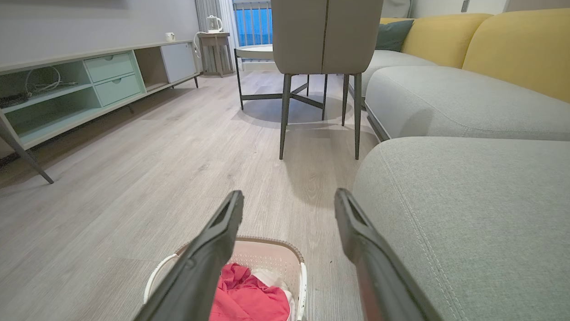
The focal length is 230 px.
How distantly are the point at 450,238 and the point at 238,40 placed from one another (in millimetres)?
3844

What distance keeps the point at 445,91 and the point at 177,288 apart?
41.33 inches

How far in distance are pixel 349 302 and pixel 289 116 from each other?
4.352ft

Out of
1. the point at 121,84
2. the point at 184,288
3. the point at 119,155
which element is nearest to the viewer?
the point at 184,288

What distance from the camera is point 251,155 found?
1.196m

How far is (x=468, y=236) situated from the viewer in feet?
0.907

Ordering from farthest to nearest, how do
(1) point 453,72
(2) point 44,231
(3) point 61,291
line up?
(1) point 453,72 → (2) point 44,231 → (3) point 61,291

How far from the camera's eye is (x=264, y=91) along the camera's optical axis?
7.900 ft

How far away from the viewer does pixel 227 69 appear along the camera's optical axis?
126.07 inches

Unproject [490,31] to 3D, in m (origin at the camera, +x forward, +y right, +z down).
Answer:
(1.300, 1.259, -0.792)

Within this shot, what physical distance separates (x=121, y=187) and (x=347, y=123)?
1.321 m

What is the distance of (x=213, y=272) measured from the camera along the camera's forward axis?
0.076 metres

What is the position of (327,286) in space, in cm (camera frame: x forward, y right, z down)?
(57.6, 11.0, 32.3)

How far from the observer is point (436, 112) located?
0.731 metres

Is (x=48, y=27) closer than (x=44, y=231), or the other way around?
(x=44, y=231)

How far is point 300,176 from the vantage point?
1006mm

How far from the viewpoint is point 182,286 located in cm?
6.4

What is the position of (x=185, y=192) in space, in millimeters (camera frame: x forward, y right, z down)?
(955, -423, 134)

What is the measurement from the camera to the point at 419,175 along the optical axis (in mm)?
392

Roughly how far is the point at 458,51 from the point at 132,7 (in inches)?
110.75

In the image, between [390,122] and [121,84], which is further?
[121,84]

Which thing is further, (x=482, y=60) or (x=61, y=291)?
(x=482, y=60)

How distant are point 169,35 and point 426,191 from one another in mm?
3017
